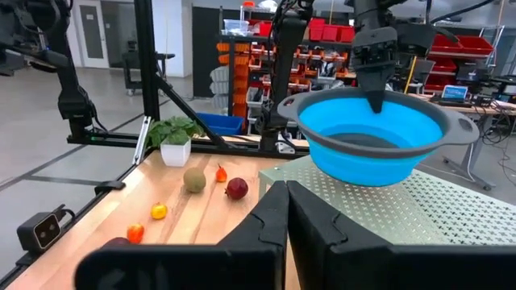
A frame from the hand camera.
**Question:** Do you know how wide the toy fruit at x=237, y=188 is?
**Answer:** My estimate is 48 millimetres.

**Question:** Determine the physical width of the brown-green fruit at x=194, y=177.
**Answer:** I'd put it at 49 millimetres.

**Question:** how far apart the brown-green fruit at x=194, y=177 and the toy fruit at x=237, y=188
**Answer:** Approximately 104 millimetres.

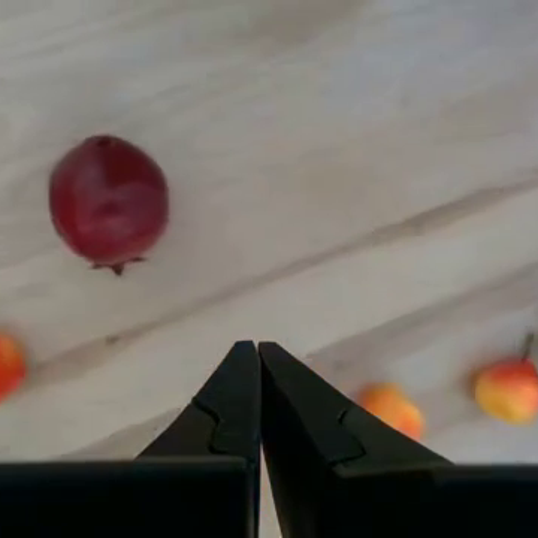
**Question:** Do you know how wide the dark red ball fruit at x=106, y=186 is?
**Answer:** My estimate is 45 millimetres.

